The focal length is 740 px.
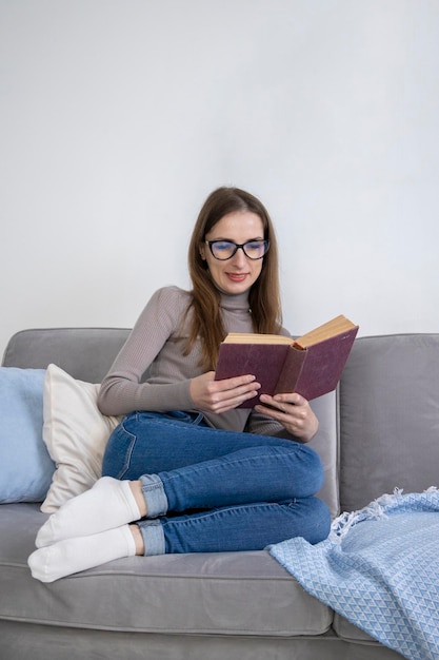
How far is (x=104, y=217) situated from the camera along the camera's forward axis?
2758mm

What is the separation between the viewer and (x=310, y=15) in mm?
2660

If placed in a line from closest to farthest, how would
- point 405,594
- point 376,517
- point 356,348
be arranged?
point 405,594
point 376,517
point 356,348

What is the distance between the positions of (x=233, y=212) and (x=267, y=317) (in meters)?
0.32

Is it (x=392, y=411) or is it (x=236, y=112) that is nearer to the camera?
(x=392, y=411)

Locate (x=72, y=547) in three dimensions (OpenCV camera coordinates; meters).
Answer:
(-0.28, 0.42, 1.42)

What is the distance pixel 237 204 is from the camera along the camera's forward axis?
6.79ft

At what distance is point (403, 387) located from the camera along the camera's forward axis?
2.13 metres

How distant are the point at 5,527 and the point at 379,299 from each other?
1542mm

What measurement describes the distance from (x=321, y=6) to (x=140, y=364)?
61.5 inches

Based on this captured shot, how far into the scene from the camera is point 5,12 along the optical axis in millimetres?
2807

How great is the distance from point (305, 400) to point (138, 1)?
1.76 meters

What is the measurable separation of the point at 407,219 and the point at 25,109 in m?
1.49

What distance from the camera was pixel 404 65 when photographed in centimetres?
262

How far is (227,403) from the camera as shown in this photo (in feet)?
5.60

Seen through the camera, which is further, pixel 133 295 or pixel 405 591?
pixel 133 295

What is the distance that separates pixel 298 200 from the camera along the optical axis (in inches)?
105

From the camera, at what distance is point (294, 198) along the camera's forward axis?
2.67 metres

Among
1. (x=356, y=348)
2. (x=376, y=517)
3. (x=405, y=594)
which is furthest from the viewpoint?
(x=356, y=348)

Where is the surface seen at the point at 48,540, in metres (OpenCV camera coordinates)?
(-0.33, 0.41, 1.42)

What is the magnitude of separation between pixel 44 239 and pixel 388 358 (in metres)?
1.39

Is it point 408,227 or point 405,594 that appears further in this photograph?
point 408,227

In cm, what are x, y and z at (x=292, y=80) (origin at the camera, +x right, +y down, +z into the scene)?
(26, -90, 266)
